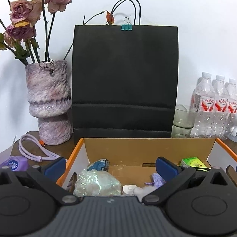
How far off is the vase at x=49, y=103 from whoever took this picture? No need to be exact.
Approx. 34 cm
From this vantage point, how far off is the iridescent wrapped packet at x=96, y=184? No need to be exact.
Approx. 19 cm
Depth reading at point x=83, y=71? No need to be exact.
Approx. 32 cm
